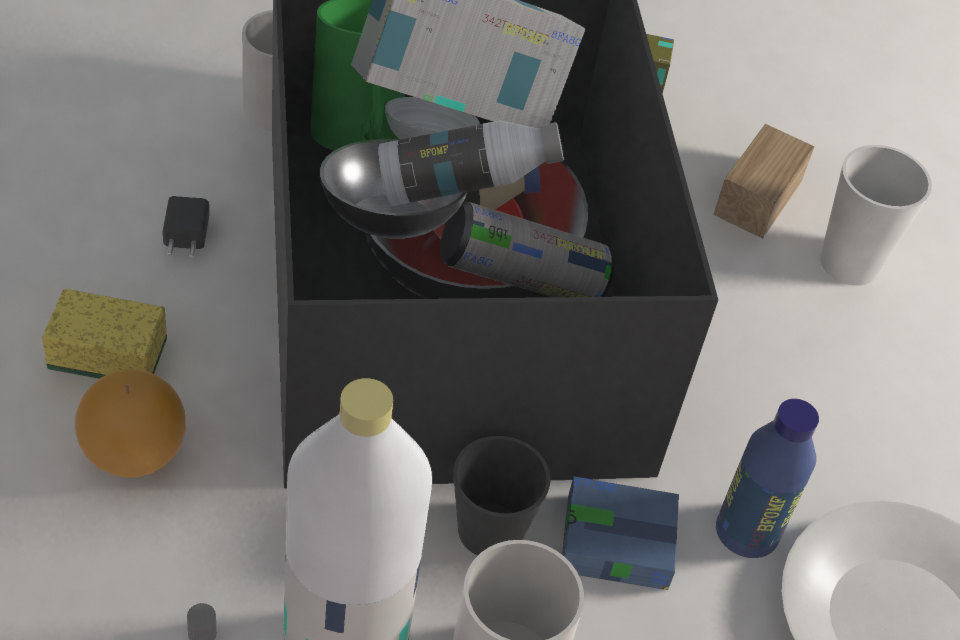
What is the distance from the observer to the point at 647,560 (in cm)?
117.1

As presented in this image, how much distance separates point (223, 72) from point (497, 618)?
645 mm

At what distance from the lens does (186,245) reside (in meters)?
1.353

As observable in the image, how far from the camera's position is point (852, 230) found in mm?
1365

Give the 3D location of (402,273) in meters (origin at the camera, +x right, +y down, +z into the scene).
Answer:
(-0.064, -0.038, 1.276)

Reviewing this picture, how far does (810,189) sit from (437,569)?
56.8 cm

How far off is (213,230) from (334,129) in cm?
15.2

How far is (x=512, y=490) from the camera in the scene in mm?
1202

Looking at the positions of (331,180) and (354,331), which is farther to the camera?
(331,180)

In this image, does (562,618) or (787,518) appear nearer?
(562,618)

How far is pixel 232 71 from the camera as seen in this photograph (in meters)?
1.515

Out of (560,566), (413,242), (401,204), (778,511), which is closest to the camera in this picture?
(560,566)

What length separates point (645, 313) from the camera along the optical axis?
1.092m

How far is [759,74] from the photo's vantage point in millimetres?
1599

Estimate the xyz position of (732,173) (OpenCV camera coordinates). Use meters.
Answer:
(0.232, -0.135, 1.428)

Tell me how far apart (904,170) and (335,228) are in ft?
1.671

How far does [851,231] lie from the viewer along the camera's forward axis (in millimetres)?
1366

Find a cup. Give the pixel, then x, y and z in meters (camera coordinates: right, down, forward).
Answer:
(498, 489), at (0.014, 0.132, 1.206)
